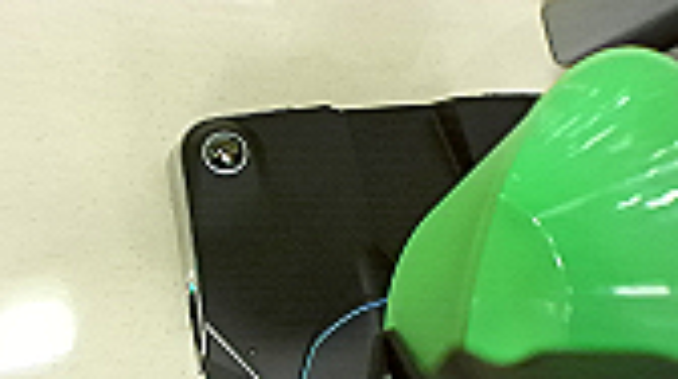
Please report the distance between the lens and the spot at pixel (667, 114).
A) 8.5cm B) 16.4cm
B
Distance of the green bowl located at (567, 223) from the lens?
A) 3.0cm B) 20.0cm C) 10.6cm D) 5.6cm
B
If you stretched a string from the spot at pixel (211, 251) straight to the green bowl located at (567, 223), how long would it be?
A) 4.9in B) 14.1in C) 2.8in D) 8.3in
B
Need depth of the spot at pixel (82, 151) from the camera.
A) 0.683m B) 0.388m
A
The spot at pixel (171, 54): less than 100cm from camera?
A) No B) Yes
B
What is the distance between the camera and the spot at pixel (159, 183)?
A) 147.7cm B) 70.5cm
B
